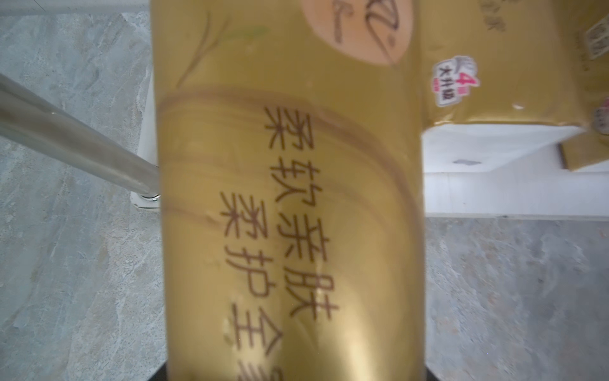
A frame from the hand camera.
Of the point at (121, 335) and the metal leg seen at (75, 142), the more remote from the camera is the point at (121, 335).
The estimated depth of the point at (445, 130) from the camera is 11.1 cm.
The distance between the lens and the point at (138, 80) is 27.4 cm.
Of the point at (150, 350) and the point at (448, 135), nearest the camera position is the point at (448, 135).
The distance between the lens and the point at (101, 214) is 23.9 cm.
